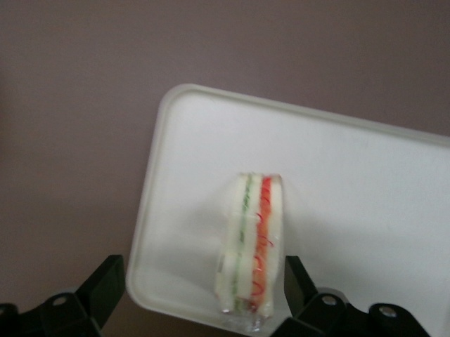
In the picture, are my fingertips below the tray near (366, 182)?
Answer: yes
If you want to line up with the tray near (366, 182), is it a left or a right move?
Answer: right
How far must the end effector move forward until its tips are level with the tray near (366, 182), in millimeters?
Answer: around 139 mm
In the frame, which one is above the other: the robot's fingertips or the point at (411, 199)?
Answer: the point at (411, 199)
